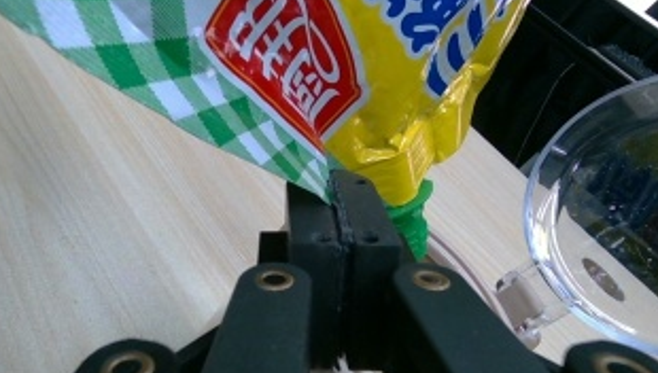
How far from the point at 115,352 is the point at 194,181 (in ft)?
0.663

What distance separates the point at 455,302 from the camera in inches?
2.67

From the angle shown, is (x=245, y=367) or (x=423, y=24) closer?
(x=245, y=367)

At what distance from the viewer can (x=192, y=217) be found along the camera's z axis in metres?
0.233

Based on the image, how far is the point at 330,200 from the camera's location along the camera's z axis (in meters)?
0.101

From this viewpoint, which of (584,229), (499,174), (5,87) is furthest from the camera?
(499,174)

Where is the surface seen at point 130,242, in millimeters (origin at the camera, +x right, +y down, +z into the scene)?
(-90, 26, 202)

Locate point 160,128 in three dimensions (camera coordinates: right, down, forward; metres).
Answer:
(-0.101, -0.035, 0.267)

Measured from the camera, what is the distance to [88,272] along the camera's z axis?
181 mm

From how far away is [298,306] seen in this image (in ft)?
0.214

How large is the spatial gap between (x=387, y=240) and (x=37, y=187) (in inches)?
7.04

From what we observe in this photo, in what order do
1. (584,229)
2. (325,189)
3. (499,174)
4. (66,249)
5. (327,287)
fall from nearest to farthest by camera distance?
(327,287), (325,189), (584,229), (66,249), (499,174)

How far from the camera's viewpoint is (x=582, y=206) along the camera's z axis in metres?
0.155

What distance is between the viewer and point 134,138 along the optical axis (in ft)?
0.817

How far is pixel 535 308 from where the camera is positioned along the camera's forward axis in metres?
0.148

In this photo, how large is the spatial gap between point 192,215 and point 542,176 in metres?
0.160

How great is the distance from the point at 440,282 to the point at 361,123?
0.053 metres

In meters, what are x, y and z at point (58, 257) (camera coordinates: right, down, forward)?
(-0.110, 0.029, 0.178)

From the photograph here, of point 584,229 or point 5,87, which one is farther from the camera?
point 5,87

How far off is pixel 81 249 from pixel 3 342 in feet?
0.157

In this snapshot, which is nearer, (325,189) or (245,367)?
(245,367)

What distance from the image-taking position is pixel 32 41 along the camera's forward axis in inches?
10.11
